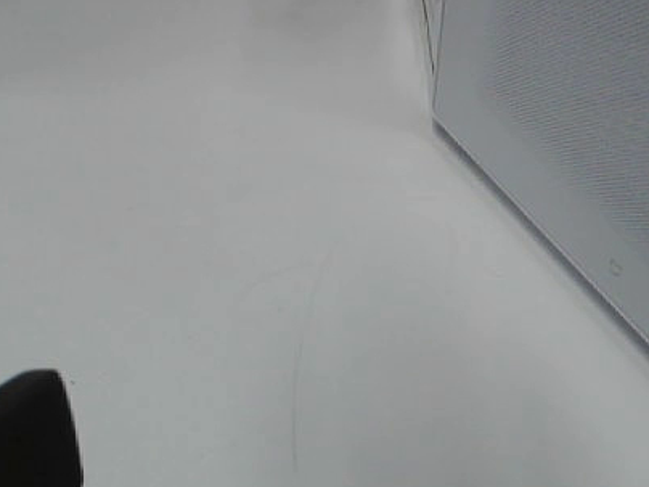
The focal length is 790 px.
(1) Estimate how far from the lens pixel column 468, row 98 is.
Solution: ~50.6 cm
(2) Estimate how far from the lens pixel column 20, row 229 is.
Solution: ~51.0 cm
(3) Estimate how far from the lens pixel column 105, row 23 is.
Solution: ~66.6 cm
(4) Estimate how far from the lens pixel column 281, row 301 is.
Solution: ~46.0 cm
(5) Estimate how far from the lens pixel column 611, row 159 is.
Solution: ~39.6 cm
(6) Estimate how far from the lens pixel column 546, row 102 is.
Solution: ~42.8 cm
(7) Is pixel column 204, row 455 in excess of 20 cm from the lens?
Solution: yes
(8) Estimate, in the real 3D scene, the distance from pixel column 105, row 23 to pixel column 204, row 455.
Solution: ~40.8 cm
